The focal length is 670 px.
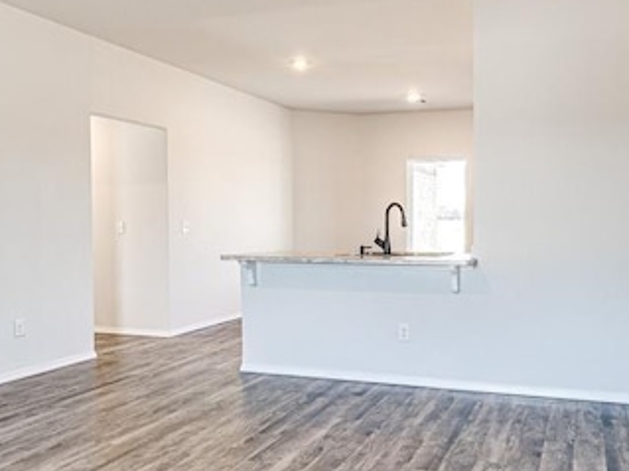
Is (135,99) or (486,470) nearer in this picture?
(486,470)

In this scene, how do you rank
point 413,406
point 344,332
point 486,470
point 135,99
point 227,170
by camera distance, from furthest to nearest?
point 227,170
point 135,99
point 344,332
point 413,406
point 486,470

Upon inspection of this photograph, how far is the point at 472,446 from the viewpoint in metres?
3.25

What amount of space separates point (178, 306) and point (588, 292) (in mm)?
4107

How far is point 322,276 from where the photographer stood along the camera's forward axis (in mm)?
4746

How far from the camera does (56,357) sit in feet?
17.3

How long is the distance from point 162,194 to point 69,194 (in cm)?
131

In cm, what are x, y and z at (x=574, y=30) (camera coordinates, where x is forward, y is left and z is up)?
(399, -157, 123)

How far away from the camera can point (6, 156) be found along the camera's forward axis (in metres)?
4.85

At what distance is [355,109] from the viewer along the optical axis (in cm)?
884

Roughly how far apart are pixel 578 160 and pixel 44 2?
367 centimetres

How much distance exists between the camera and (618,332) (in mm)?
3923

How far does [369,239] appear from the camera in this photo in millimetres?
9183

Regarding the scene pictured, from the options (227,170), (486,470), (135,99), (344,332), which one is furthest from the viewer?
(227,170)

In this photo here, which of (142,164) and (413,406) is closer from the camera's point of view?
(413,406)

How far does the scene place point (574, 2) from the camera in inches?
157

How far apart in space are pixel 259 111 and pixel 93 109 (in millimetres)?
2861

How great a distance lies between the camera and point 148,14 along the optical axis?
493 centimetres

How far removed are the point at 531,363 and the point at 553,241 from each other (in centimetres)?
79

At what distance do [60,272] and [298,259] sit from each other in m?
1.91

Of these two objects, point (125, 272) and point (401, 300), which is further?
point (125, 272)

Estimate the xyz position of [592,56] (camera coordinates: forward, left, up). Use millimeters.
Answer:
(3955, -1665, 1069)

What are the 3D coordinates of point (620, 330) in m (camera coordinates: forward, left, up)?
(3.92, -1.84, -0.57)
